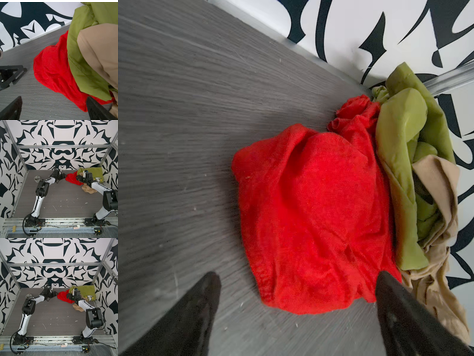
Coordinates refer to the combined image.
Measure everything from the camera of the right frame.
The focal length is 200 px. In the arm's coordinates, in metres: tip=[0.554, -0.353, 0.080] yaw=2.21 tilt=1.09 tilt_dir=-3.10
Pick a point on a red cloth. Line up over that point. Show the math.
Red cloth: at (311, 209)
Going straight down, the gripper lands at: (229, 275)
Gap right in the picture ≈ 0.054 m
Gap up in the picture ≈ 0.044 m
Picture right, in the arm's axes = (cos(yaw), sin(yaw)) = (cos(2.21), sin(2.21)) = (-0.597, 0.803)
Picture up, in the arm's axes = (-sin(yaw), cos(yaw)) = (-0.803, -0.597)
Move = gap right × picture right + gap up × picture up = 0.054 × (-0.597, 0.803) + 0.044 × (-0.803, -0.597) = (-0.068, 0.017) m
Goal = tip + move = (0.554, -0.353) + (-0.068, 0.017) = (0.486, -0.336) m
Length of the move = √((-0.068)² + 0.017²) = 0.070 m
Already lined up (within 0.02 m)? 0.070 ≥ 0.02, so no
